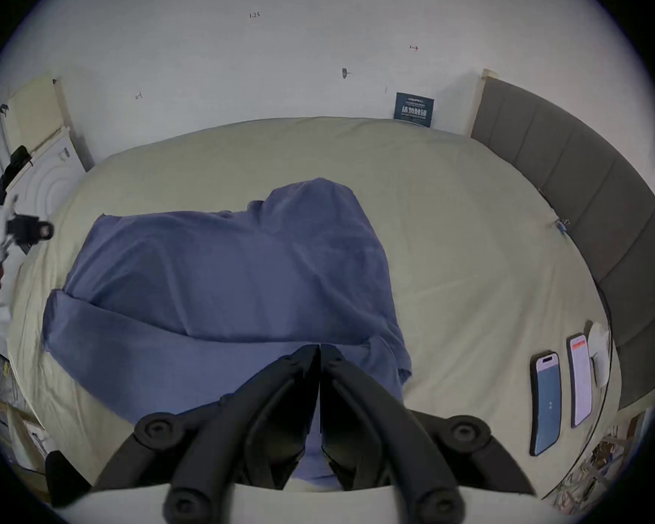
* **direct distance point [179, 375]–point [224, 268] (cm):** 13.2
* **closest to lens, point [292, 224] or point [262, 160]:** point [292, 224]
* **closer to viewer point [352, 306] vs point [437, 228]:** point [352, 306]
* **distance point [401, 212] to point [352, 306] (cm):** 20.6
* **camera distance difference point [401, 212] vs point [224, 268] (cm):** 11.3
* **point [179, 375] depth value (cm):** 16.6
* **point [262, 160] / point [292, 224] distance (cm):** 30.9
